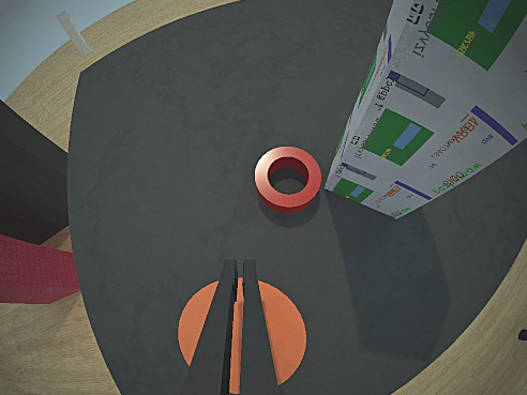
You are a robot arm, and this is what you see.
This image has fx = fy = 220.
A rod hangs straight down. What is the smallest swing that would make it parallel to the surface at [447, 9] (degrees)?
0
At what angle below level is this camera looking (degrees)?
71
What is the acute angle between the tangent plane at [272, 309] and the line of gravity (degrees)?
90
